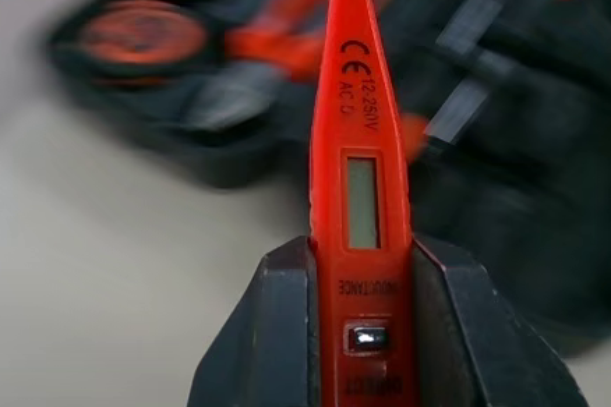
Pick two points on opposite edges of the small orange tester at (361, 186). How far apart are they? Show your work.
Actual span ≈ 1.6 cm
Edges: (312, 189), (406, 185)
Apparent span = sqrt((406 - 312)^2 + (189 - 185)^2) = 94 px
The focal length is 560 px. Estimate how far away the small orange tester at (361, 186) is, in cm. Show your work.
Depth = focal length * actual span / apparent span = 560 * 1.6 / 94 = 9.5 cm
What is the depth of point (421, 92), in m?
0.25
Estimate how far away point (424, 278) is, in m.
0.08
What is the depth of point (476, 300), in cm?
7.2
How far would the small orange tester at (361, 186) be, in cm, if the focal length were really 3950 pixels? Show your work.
Depth = focal length * actual span / apparent span = 3950 * 1.6 / 94 = 67.2 cm
